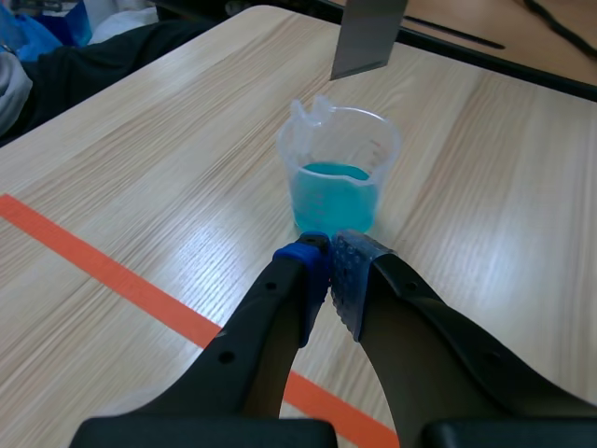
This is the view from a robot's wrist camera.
closer to camera: the spot at pixel [549, 287] or the spot at pixel [358, 247]? -> the spot at pixel [358, 247]
Farther one, the spot at pixel [92, 13] or the spot at pixel [174, 275]? -> the spot at pixel [92, 13]
Depth-wise, the spot at pixel [481, 351] or the spot at pixel [90, 228]: which comes first? -> the spot at pixel [481, 351]
Compute the depth of the spot at pixel [459, 51] in camera coordinates. -> roughly 56.9 cm
Not the pixel distance, the real one: how far is the spot at pixel [92, 13] from the spot at pixel [358, 247]? -> roughly 291.3 cm
